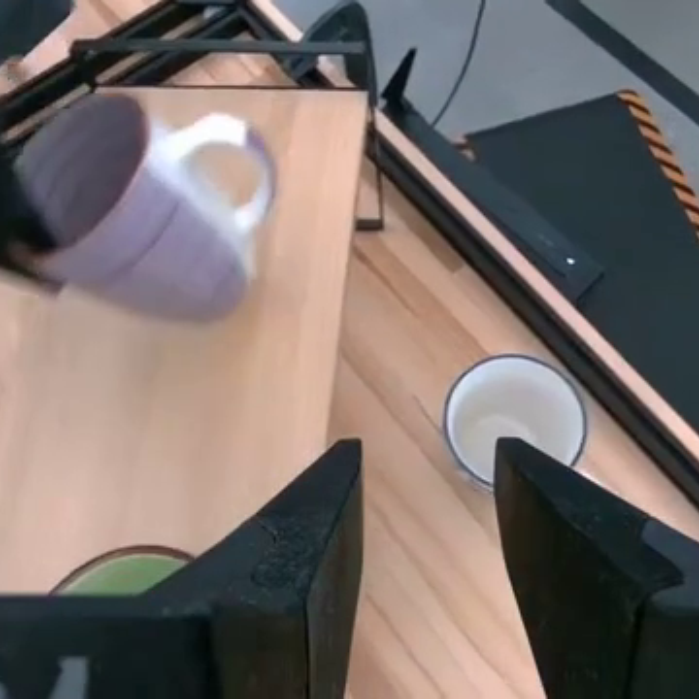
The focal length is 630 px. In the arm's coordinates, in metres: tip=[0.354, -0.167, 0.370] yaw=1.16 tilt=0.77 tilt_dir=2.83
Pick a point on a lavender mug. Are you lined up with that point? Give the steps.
Lavender mug: at (154, 235)
Where the gripper would land if lowered straight down: (441, 586)
Offset right in the picture ~ -0.117 m
Offset up in the picture ~ 0.128 m
Picture right, in the arm's axes = (cos(yaw), sin(yaw)) = (cos(1.16), sin(1.16)) = (0.399, 0.917)
Picture up, in the arm's axes = (-sin(yaw), cos(yaw)) = (-0.917, 0.399)
Move = offset right * picture right + offset up * picture up = -0.117 * (0.399, 0.917) + 0.128 * (-0.917, 0.399) = (-0.164, -0.056) m
Target = tip + move = (0.354, -0.167) + (-0.164, -0.056) = (0.190, -0.223) m
Length of the move = sqrt((-0.164)**2 + (-0.056)**2) = 0.173 m
Lined up (within 0.02 m)? 0.173 >= 0.02, so no
